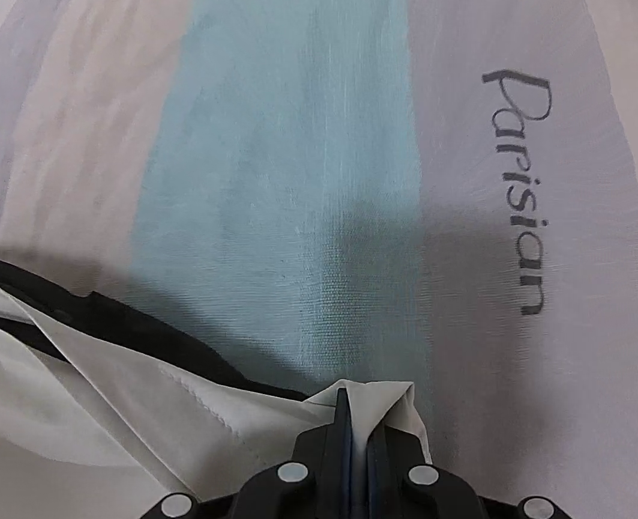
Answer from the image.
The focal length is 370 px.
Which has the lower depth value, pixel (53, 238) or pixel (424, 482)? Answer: Of pixel (53, 238) and pixel (424, 482), the shallower in depth is pixel (424, 482).
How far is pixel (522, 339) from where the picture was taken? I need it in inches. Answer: Along the camera's viewing axis, pixel (522, 339) is 5.9 inches out.
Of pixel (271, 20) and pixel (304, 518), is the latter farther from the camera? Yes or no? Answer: No.
